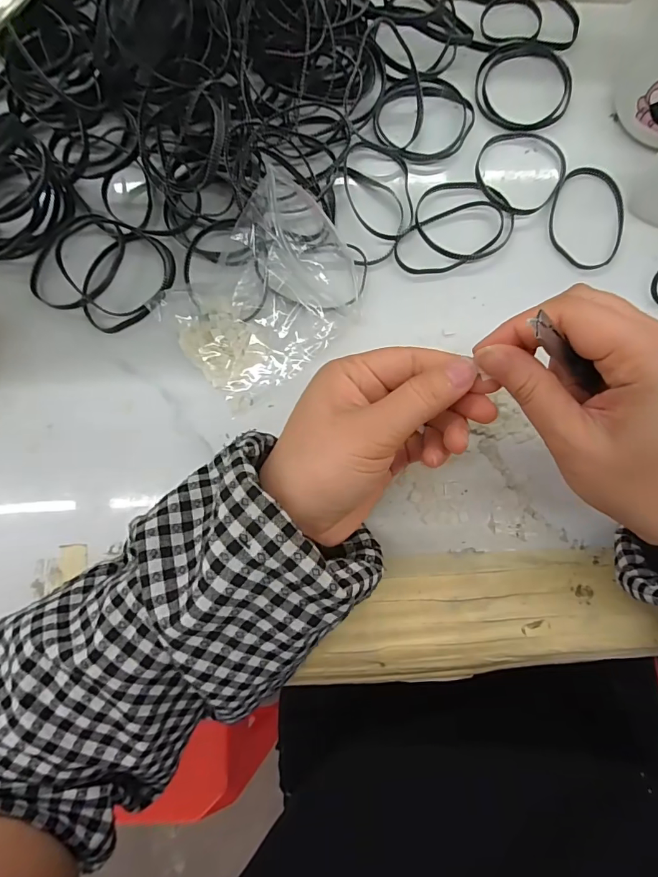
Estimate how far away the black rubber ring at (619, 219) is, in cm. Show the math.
Endpoints: (586, 166), (586, 271)
Real span ~ 6.9 cm
Span in the image = 271 - 166 = 105 px
Focal length ~ 430 px
Depth = focal length * real span / span in the image = 430 * 6.9 / 105 = 28.3 cm
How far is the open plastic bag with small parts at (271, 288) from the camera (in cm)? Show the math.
Endpoints: (328, 216), (203, 374)
Real span ~ 12.6 cm
Span in the image = sqrt((328 - 203)**2 + (374 - 216)**2) = 201 px
Depth = focal length * real span / span in the image = 430 * 12.6 / 201 = 27.0 cm
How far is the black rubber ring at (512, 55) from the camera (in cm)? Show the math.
Endpoints: (474, 86), (572, 86)
Real span ~ 6.5 cm
Span in the image = 572 - 474 = 98 px
Depth = focal length * real span / span in the image = 430 * 6.5 / 98 = 28.5 cm
